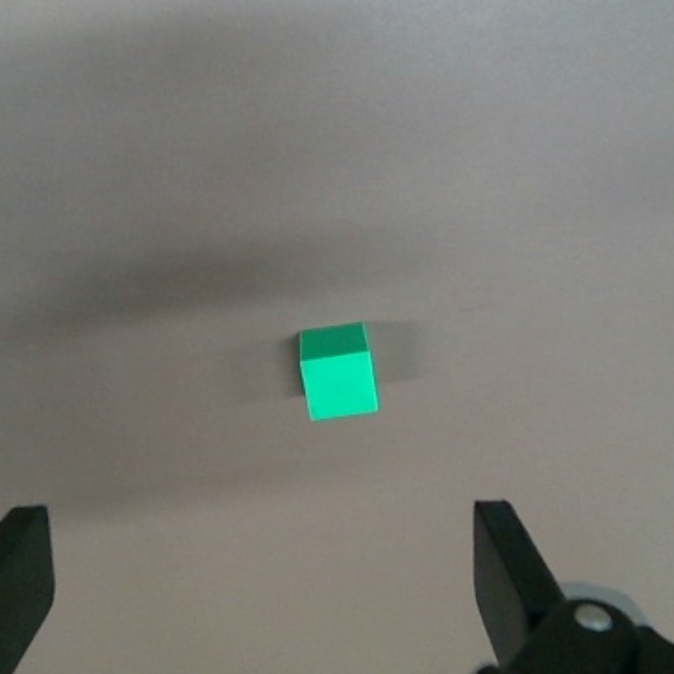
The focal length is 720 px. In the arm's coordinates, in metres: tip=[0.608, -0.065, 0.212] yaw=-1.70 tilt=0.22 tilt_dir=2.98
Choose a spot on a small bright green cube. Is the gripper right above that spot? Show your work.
Small bright green cube: pixel (336, 371)
Spot straight below the gripper: (289, 229)
Gap right in the image ≈ 0.023 m
Gap up in the image ≈ -0.066 m
Image right, in the arm's axes = (cos(yaw), sin(yaw)) = (cos(-1.70), sin(-1.70)) = (-0.129, -0.992)
Image up, in the arm's axes = (-sin(yaw), cos(yaw)) = (0.992, -0.129)
Move = gap right · image right + gap up · image up = 0.023 · (-0.129, -0.992) + (-0.066) · (0.992, -0.129) = (-0.068, -0.014) m
Target = tip + move = (0.608, -0.065) + (-0.068, -0.014) = (0.540, -0.079) m
Length of the move = √((-0.068)² + (-0.014)²) = 0.069 m
Lined up (within 0.02 m)? 0.069 ≥ 0.02, so no
